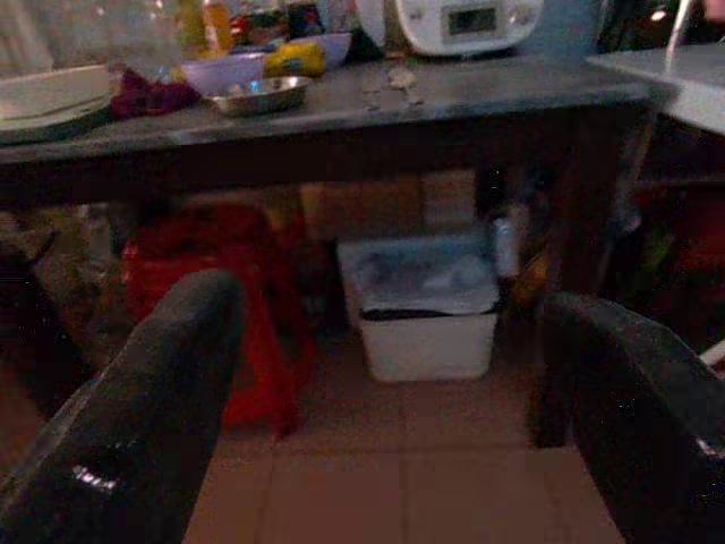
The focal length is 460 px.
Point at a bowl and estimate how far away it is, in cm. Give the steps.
Pixel: (242, 67)
Edge pixels: (188, 81), (263, 69)
Size in the image = √((263 − 188)² + (81 − 69)²) = 76 px
Real size ≈ 12.2 cm
Depth = focal length × real size ÷ size in the image = 460 × 12.2 ÷ 76 = 73.8 cm
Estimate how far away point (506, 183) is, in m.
1.25
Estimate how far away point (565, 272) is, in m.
0.73
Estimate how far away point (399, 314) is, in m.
1.03
